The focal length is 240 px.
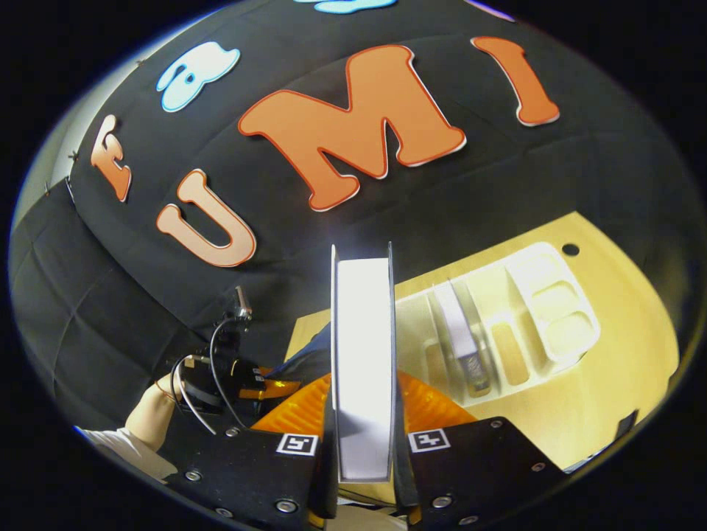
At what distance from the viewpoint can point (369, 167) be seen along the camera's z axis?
1.437 feet

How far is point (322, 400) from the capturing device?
0.105 metres

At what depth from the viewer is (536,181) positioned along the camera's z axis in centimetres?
45.0

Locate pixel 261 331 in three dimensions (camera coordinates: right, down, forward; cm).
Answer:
(-34.1, 27.6, 80.2)

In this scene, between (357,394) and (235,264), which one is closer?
(357,394)

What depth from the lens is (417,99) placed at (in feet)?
1.098

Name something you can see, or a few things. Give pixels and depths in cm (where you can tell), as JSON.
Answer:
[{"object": "bag", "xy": [311, 353]}, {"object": "bookshelf", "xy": [544, 295], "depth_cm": 31.4}]

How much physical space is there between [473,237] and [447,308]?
34.0 cm

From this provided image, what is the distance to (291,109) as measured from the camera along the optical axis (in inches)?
13.35

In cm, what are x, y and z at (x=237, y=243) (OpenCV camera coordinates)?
(-29.9, -6.7, 55.7)

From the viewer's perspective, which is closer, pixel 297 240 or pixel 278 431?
pixel 278 431

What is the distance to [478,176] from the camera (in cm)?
45.6

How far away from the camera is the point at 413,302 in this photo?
0.470m

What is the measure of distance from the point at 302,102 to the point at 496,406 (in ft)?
2.514

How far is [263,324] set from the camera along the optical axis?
78.0 cm

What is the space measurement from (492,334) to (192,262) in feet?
2.736

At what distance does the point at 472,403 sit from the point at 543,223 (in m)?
0.612

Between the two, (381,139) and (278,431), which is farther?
(381,139)
